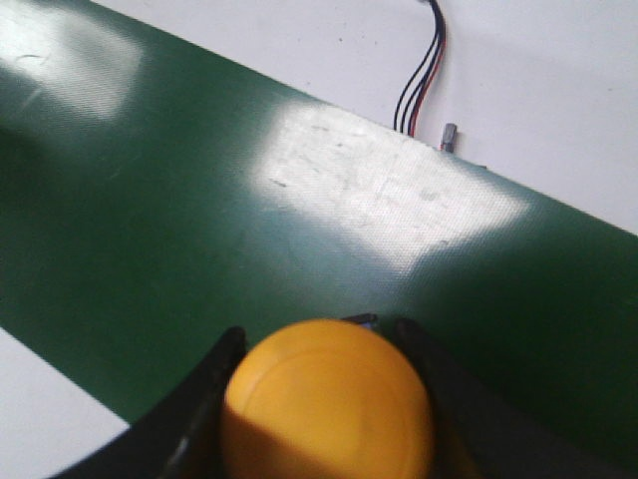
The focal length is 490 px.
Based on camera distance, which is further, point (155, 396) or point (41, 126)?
point (41, 126)

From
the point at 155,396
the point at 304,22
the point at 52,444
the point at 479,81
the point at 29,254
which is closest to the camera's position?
the point at 155,396

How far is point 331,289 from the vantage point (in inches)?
6.58

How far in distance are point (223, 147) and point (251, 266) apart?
47 millimetres

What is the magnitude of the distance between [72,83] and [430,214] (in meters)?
0.158

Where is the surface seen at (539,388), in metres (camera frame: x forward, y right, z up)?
(0.146, 0.064, -0.047)

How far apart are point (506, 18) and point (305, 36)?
9.8cm

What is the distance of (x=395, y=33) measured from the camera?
0.243 meters

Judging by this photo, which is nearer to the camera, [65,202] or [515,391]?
[515,391]

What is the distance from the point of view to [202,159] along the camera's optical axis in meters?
0.186

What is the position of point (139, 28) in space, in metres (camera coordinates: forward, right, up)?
(0.198, -0.074, 0.081)

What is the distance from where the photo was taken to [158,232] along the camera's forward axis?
18.9 centimetres

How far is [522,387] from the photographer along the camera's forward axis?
5.79 inches

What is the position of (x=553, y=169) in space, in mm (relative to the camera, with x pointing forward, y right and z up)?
(218, 102, 26)

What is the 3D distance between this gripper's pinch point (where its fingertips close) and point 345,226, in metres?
0.060

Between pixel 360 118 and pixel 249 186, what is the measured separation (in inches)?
1.85

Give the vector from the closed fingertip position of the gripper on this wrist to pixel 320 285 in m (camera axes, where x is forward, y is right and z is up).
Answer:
(0.051, -0.001, 0.012)

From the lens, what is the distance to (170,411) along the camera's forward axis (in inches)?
3.12

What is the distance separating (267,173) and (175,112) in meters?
0.047

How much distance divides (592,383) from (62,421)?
0.268 m

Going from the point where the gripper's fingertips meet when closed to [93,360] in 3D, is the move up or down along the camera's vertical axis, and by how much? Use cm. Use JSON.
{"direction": "down", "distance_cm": 2.0}

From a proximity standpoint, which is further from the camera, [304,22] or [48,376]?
[48,376]

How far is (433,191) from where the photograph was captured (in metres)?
0.160

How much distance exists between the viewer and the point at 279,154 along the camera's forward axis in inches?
6.97

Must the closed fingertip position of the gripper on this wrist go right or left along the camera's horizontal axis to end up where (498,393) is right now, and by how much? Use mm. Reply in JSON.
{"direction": "right", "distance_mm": 53}

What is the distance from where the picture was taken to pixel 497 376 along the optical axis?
5.88 inches

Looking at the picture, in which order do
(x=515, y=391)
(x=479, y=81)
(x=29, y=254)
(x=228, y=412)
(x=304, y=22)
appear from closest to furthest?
(x=228, y=412)
(x=515, y=391)
(x=29, y=254)
(x=479, y=81)
(x=304, y=22)
